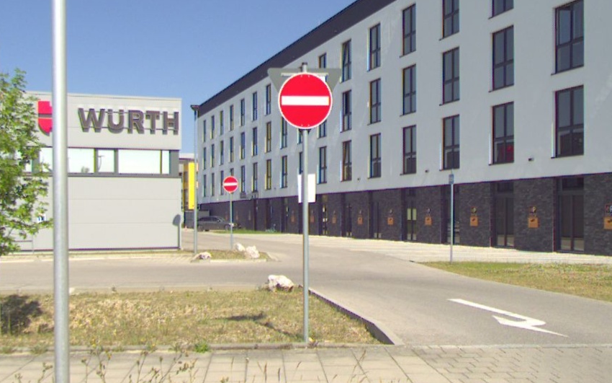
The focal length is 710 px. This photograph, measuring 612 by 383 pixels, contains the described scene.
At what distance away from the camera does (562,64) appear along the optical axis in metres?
28.9

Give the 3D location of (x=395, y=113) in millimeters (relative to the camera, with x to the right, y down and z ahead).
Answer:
(5024, -4177, 40732)

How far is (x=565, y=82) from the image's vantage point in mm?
28113

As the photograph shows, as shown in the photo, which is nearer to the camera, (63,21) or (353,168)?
(63,21)

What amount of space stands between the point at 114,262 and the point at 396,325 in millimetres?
17024

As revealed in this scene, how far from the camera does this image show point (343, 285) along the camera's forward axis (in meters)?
16.4

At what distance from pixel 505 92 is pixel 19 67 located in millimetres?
23624

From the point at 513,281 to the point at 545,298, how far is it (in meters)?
4.10

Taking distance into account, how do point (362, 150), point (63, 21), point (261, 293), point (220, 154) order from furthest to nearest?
1. point (220, 154)
2. point (362, 150)
3. point (261, 293)
4. point (63, 21)

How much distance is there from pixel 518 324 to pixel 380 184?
33.6 meters

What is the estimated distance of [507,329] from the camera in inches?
336

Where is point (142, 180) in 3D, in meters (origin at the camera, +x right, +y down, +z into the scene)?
(-7.23, -0.44, 31.25)

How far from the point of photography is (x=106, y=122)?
30750 millimetres

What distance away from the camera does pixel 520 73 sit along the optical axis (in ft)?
100

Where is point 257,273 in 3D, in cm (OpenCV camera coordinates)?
(-141, 230, 2064)

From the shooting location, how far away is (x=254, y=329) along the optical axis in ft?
28.4

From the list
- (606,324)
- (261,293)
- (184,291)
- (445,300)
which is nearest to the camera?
(606,324)

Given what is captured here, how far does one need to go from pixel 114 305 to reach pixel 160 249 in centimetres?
1599

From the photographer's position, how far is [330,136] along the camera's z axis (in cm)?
4944

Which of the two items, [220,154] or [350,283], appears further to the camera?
[220,154]

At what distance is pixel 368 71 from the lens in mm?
44101

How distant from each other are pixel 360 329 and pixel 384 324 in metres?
0.44
